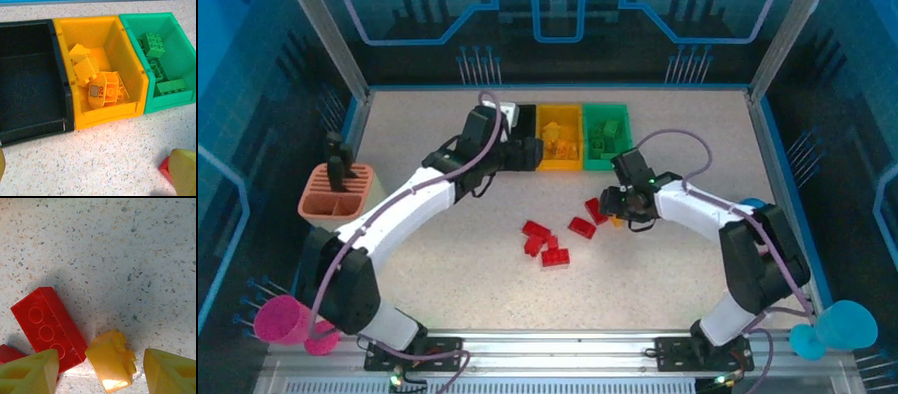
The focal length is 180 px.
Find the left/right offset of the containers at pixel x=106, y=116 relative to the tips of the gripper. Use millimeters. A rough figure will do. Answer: Right: 32 mm.
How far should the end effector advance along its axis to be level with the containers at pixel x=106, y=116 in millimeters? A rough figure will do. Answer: 164 mm.
